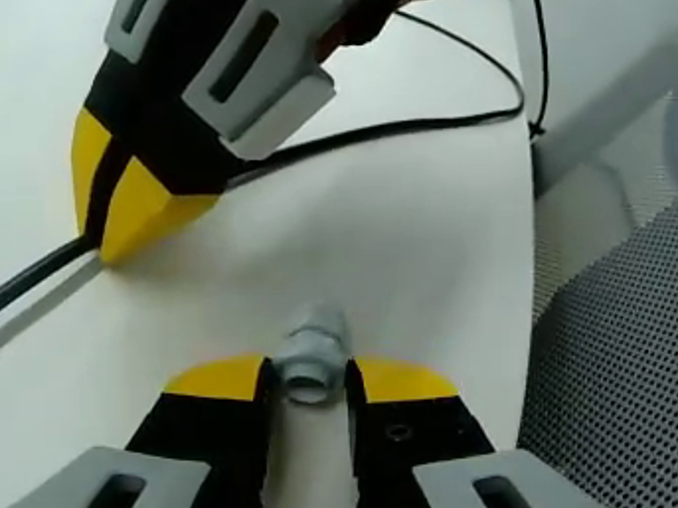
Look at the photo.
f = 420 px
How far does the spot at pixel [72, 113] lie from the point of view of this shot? About 18.1 cm
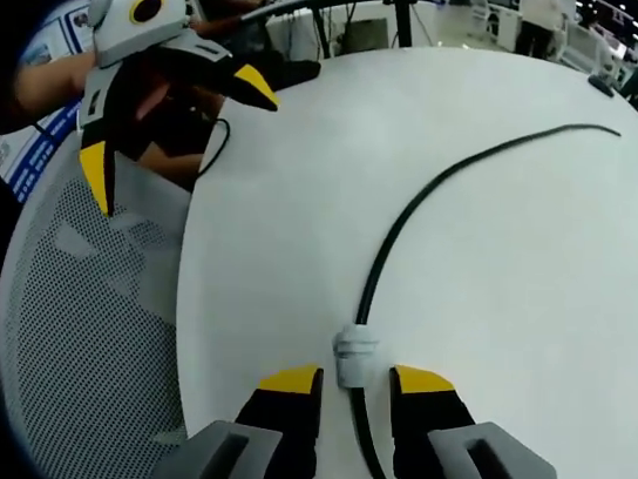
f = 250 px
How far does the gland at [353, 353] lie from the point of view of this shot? About 11.7 cm
